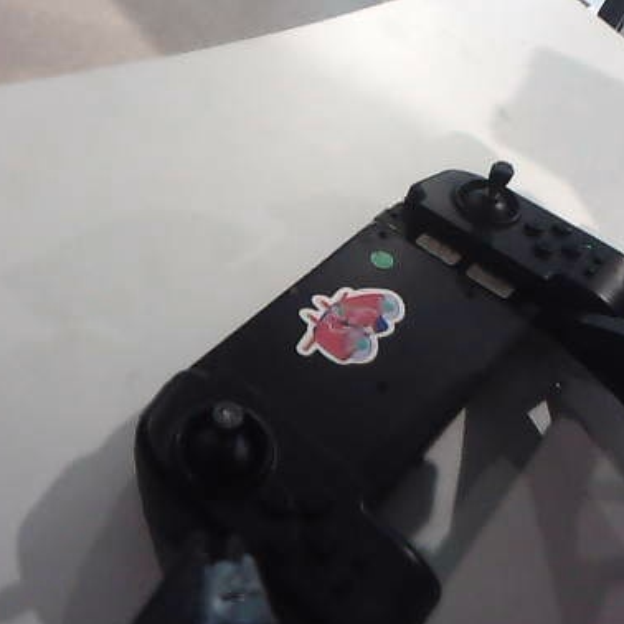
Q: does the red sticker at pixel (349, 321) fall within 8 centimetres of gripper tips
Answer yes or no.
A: no
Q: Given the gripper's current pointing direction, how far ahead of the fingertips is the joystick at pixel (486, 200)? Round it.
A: I'd say 24 centimetres.
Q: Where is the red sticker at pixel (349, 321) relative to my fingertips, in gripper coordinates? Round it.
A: It's 3 centimetres to the right, 8 centimetres down and 18 centimetres forward in the gripper's frame.
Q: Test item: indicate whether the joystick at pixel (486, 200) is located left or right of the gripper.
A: The answer is right.
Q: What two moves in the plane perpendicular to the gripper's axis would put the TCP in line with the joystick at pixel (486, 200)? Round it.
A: The alignment correction needed for the joystick at pixel (486, 200) in the end effector's frame is 10 centimetres to the right and 6 centimetres down.
